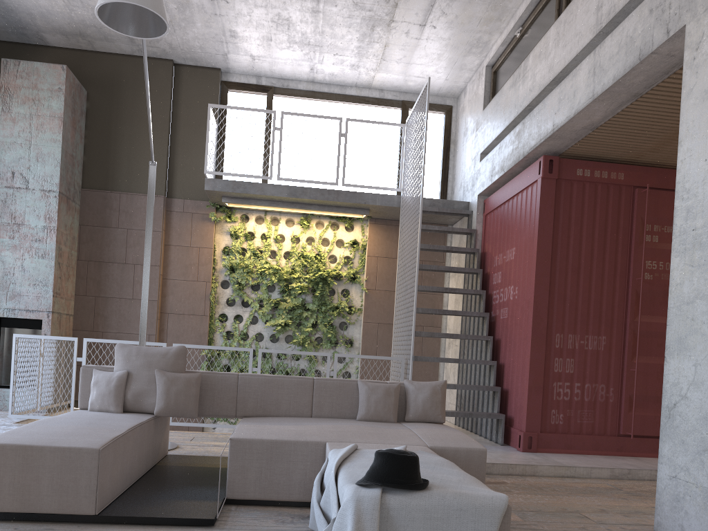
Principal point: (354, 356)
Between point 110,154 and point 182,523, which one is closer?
point 182,523

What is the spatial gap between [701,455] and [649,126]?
344 centimetres

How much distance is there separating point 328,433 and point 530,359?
9.77ft

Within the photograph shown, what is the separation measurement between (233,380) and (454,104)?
6679 mm

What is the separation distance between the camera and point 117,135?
873 cm

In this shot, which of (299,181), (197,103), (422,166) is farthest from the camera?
(197,103)

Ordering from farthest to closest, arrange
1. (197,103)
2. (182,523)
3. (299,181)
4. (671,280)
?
1. (197,103)
2. (299,181)
3. (671,280)
4. (182,523)

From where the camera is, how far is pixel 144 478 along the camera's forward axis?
14.0 ft

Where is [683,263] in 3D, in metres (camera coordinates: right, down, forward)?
(2.04, -0.58, 3.76)

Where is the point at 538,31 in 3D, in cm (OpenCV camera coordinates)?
(202, -357, 664)

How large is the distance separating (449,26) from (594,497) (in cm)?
590

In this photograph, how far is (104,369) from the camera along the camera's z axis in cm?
485

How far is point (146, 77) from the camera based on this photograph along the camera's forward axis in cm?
482

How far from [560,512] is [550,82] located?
4.22 meters

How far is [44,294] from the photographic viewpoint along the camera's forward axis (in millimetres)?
7872

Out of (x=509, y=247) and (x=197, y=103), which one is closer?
(x=509, y=247)

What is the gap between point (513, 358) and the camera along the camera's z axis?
683 cm

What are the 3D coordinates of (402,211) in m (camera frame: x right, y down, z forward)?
(0.65, -1.97, 8.22)

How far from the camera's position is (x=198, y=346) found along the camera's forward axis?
6949 mm

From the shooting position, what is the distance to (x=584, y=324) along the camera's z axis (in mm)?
6403

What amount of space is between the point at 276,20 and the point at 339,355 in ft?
14.1

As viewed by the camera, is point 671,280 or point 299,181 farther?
point 299,181

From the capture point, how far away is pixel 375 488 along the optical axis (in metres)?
2.45
